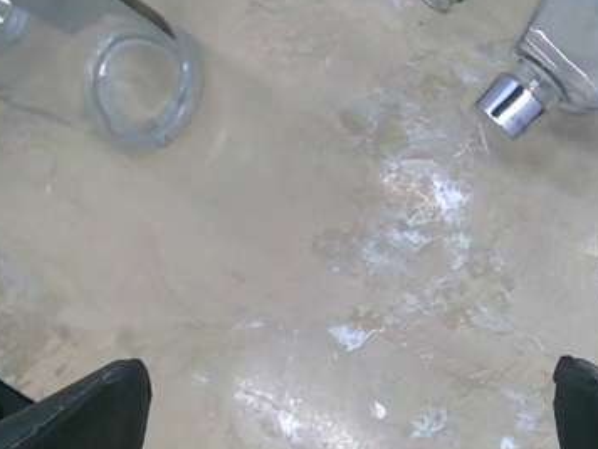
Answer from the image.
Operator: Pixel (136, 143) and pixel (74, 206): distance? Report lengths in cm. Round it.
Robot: 7 cm.
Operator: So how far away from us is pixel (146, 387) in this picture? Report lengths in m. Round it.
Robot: 0.15 m.
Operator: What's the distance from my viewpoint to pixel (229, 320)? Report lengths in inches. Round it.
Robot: 19 in.
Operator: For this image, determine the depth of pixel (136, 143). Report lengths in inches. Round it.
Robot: 20 in.
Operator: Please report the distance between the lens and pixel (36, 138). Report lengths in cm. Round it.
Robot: 57 cm.
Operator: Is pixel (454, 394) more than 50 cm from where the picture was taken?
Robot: No.
